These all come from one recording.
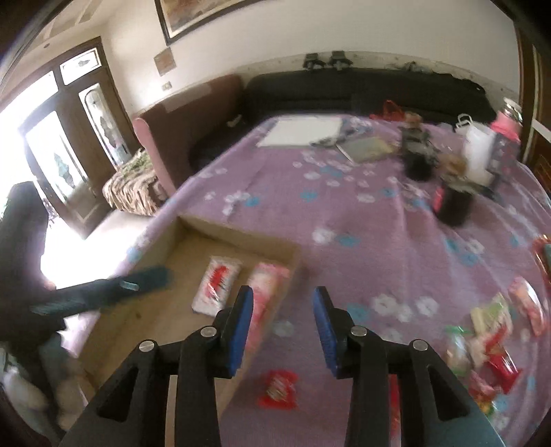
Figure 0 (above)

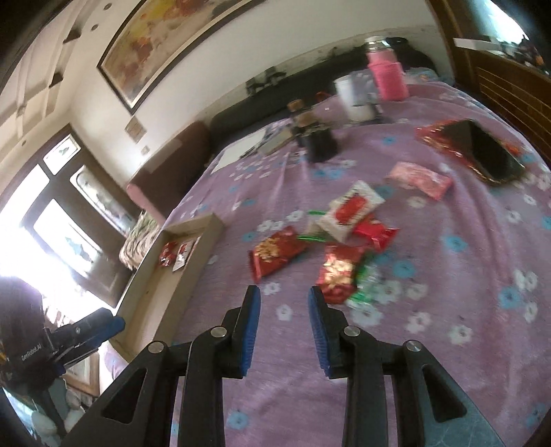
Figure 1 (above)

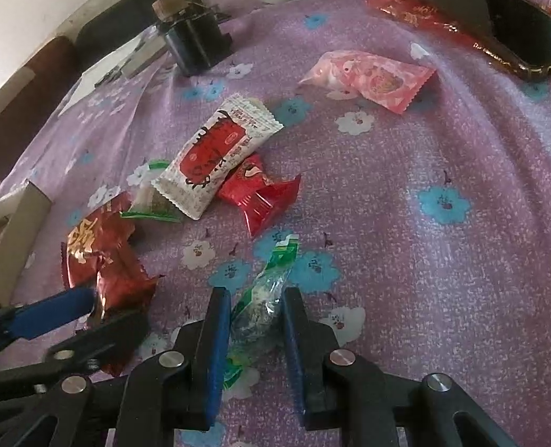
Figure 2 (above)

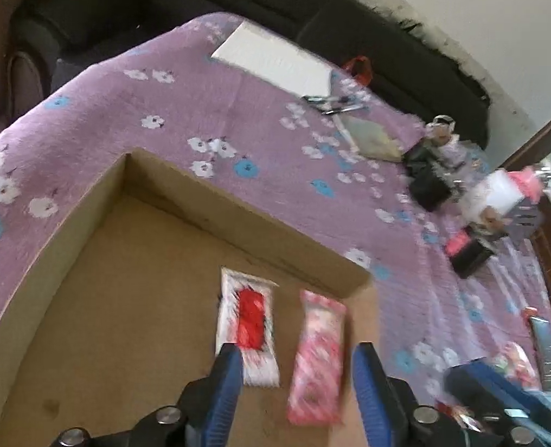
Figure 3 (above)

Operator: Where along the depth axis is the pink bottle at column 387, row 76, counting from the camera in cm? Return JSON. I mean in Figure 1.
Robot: {"answer_cm": 36.0}
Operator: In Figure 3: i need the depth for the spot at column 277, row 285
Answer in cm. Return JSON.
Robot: {"answer_cm": 23.8}
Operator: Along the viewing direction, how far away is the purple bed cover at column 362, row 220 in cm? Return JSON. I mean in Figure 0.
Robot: {"answer_cm": 26.7}
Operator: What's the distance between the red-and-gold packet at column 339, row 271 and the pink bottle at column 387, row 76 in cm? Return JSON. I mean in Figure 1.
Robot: {"answer_cm": 50.5}
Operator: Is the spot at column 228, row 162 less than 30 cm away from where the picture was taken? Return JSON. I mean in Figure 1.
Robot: {"answer": false}
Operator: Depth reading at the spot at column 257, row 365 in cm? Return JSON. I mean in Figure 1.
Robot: {"answer_cm": 18.5}
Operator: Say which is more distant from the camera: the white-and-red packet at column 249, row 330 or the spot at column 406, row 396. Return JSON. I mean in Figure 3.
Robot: {"answer": "white-and-red packet at column 249, row 330"}
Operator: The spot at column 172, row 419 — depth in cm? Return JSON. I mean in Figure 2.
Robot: {"answer_cm": 6.5}
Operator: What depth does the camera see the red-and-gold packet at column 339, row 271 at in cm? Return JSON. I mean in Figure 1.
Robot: {"answer_cm": 19.3}
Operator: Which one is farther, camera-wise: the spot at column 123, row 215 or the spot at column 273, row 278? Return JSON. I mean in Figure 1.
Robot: {"answer": "spot at column 123, row 215"}
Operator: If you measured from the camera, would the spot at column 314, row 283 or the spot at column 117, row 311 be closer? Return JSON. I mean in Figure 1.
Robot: {"answer": "spot at column 314, row 283"}
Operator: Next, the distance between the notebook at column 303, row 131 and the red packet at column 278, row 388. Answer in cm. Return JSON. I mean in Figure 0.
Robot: {"answer_cm": 53.5}
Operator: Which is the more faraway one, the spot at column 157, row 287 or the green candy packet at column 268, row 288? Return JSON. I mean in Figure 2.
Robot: {"answer": "spot at column 157, row 287"}
